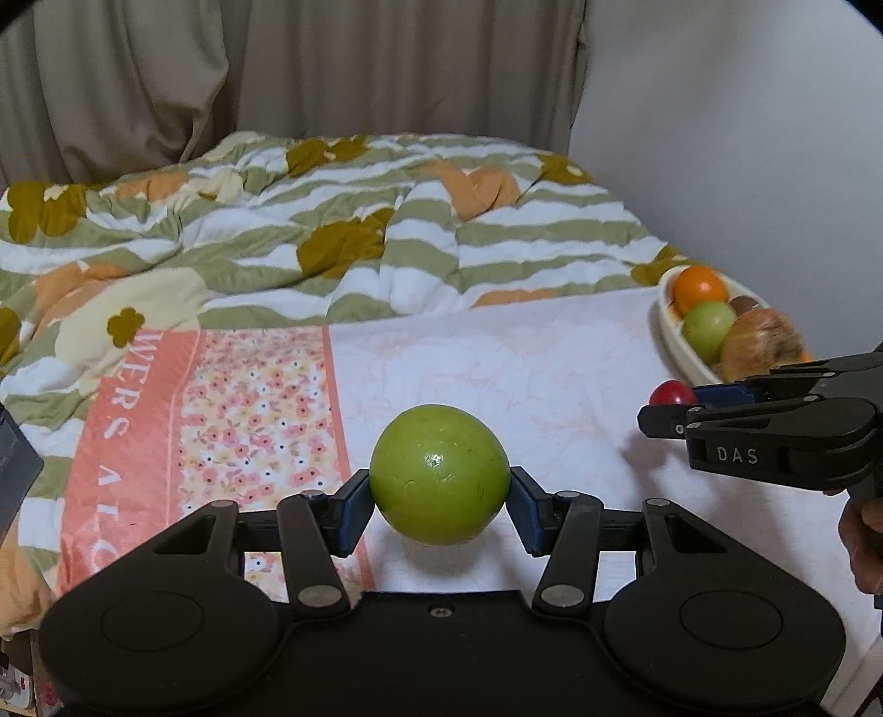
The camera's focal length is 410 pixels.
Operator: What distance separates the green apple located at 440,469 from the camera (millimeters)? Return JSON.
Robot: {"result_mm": 125}
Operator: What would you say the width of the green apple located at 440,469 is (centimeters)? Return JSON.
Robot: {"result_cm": 4.7}
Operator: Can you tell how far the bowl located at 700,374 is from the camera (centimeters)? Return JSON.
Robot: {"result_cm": 27.4}
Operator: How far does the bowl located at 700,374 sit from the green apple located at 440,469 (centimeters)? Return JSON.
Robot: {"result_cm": 25.1}
